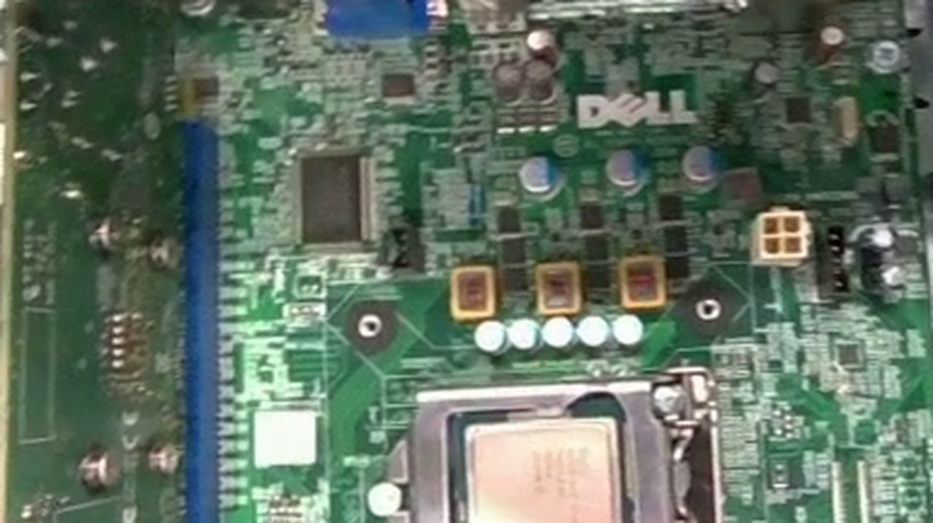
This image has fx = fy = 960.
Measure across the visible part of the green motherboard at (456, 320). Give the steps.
Real span ≈ 17.9 cm
Endpoints: (1, 320), (931, 320)
Span in the image = 931 - 1 = 930 px
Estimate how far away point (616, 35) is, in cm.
22.1
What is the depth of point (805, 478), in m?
0.209
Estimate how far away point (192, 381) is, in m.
0.203
